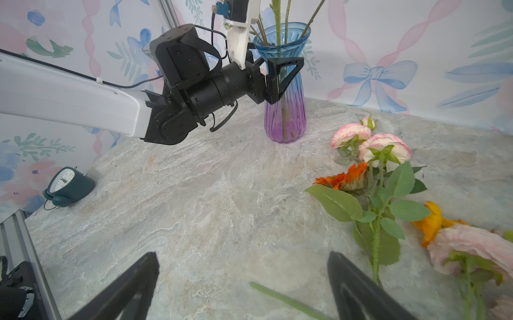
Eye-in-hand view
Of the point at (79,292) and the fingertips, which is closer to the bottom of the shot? The point at (79,292).
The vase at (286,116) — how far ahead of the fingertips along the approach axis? About 348 millimeters.
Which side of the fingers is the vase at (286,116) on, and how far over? Right by 105 millimeters.
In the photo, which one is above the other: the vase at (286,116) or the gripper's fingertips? The vase at (286,116).
